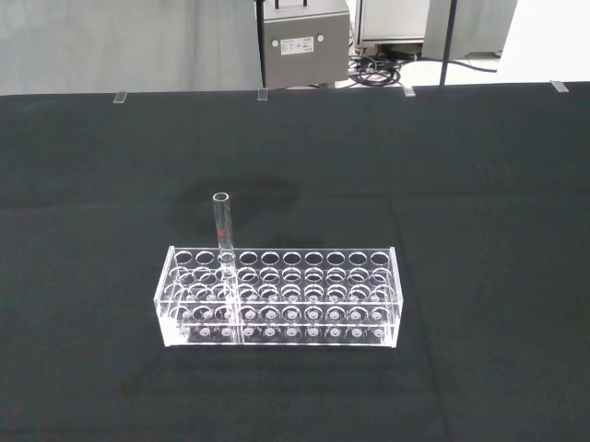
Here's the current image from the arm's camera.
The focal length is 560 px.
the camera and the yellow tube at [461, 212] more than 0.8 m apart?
yellow tube not found

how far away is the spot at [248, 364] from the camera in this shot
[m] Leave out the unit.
0.591

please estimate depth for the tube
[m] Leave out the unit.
0.583

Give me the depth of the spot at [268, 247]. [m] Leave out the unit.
0.728

